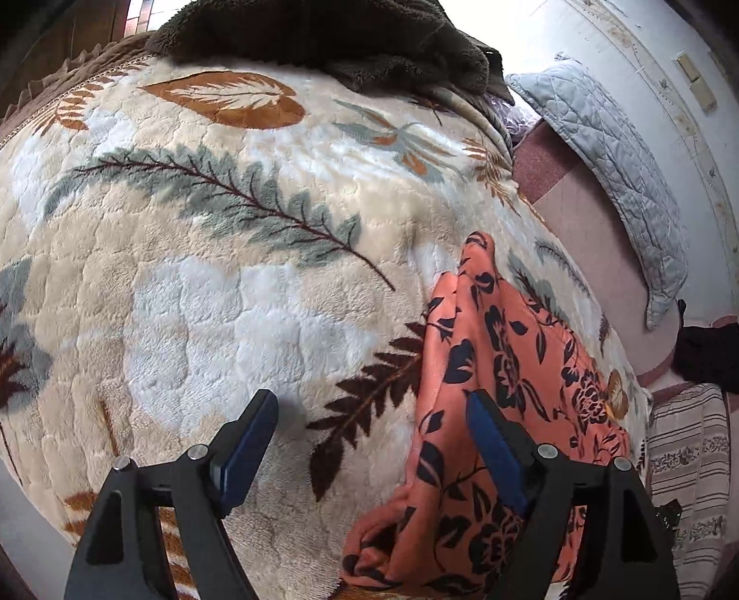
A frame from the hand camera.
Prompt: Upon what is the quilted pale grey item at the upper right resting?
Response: The quilted pale grey item is resting on the pink upholstered furniture.

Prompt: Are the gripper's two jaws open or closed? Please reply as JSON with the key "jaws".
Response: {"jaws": "open"}

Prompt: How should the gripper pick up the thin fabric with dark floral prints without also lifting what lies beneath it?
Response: It should pinch a raised fold of the thin fabric gently and lift slowly, keeping the jaws clear of the surface below.

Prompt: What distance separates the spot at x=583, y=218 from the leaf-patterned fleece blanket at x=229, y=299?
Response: 63.8 centimeters

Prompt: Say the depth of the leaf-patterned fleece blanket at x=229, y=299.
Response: 13.2 centimeters

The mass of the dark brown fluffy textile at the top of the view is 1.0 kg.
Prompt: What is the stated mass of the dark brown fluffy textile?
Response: 1.0 kg

